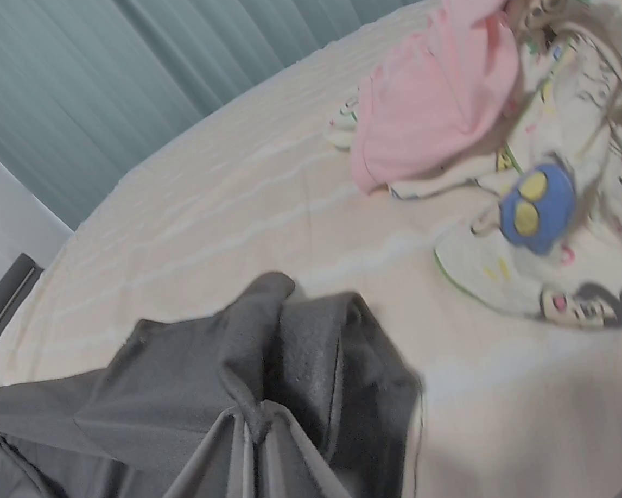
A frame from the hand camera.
depth of the point at (502, 205): 105 mm.
the point at (179, 98) depth (from camera): 1299 mm.
the point at (365, 62) depth value: 470 mm.
the point at (451, 385) camera depth: 101 mm.
the point at (407, 127) camera distance: 174 mm.
distance camera to the point at (326, 71): 562 mm.
